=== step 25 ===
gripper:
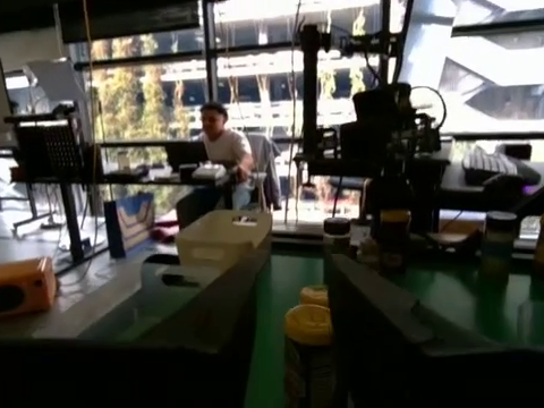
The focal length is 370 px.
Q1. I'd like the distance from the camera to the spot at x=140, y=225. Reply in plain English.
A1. 3.27 m, roughly.

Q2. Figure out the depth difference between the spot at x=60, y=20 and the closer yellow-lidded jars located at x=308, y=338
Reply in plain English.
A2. 3.13 m.

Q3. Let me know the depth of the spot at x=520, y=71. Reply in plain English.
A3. Roughly 2.80 m.

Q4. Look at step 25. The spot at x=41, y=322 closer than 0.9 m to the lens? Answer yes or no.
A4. no

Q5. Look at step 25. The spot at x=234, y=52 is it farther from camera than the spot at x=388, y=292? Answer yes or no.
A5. yes

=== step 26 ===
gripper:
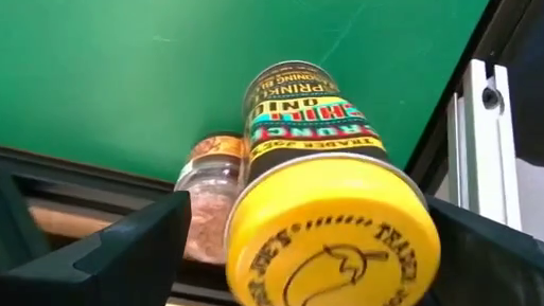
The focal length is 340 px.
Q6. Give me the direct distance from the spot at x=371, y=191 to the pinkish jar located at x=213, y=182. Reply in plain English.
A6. I'd say 0.08 m.

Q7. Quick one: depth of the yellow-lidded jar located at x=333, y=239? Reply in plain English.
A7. 0.08 m from the camera.

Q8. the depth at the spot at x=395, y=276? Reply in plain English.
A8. Maybe 0.08 m.

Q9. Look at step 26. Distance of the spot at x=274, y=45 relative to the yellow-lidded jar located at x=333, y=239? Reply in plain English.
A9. Straight line: 0.11 m.

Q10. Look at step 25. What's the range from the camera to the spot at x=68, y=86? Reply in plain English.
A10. 3.41 m or so.

